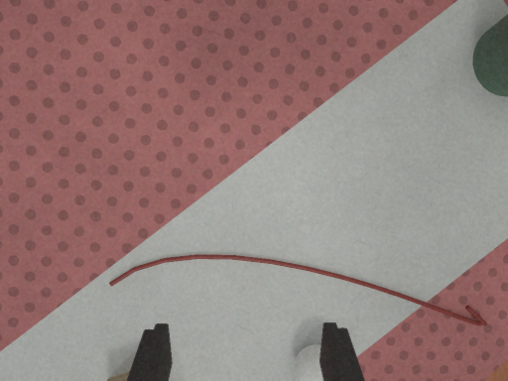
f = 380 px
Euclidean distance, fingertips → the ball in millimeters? 175 mm.
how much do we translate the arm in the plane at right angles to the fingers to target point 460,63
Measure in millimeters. 190 mm right, then 94 mm up.
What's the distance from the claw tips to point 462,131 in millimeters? 286 mm.
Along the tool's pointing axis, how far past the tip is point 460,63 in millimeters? 226 mm.
